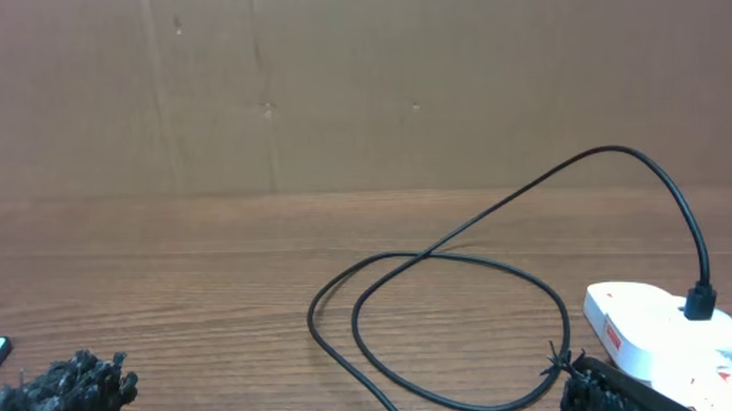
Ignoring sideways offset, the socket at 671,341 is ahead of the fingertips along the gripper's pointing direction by 154 mm.
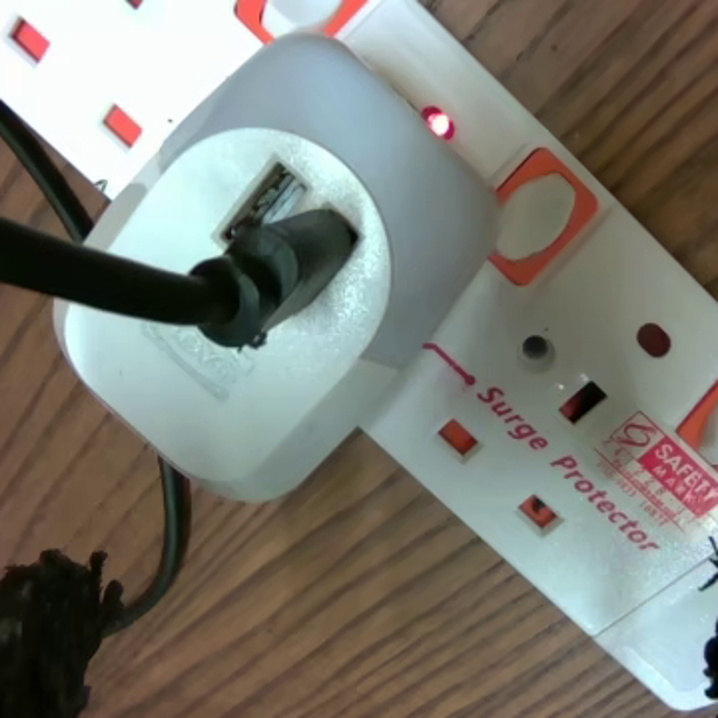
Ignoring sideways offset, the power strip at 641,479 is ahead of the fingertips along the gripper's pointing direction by 31 mm.
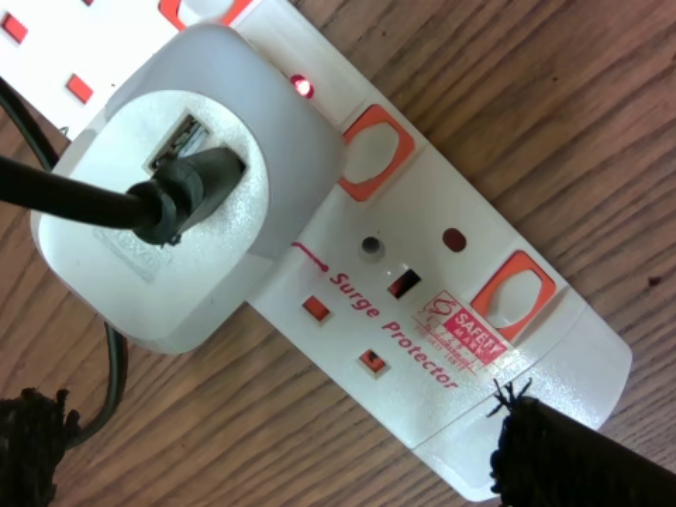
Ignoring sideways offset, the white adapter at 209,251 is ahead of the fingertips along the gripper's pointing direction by 10 mm.
